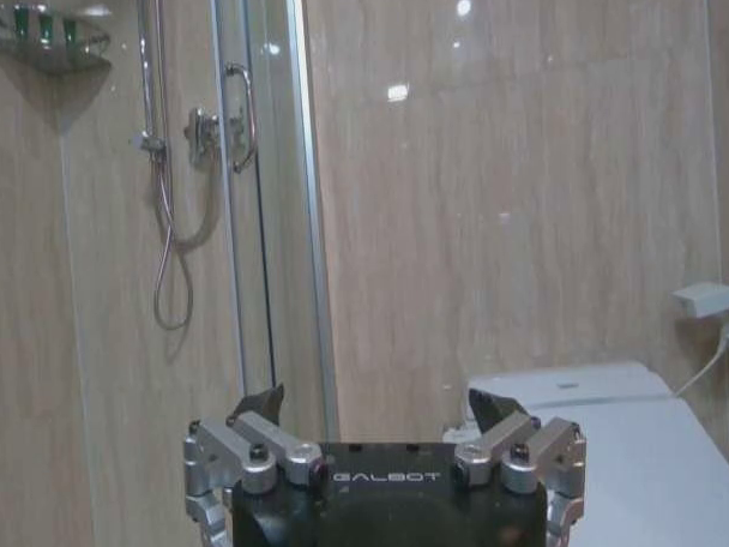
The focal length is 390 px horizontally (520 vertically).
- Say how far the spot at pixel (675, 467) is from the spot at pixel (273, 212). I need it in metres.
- 0.929 metres
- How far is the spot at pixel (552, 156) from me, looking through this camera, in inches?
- 41.9 inches
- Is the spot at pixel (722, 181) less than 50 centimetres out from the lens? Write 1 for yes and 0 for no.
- 0
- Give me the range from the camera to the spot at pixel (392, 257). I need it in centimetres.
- 112.8 centimetres
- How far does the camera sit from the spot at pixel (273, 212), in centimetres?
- 103.8 centimetres
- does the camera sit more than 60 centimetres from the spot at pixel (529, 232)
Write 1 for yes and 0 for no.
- 1
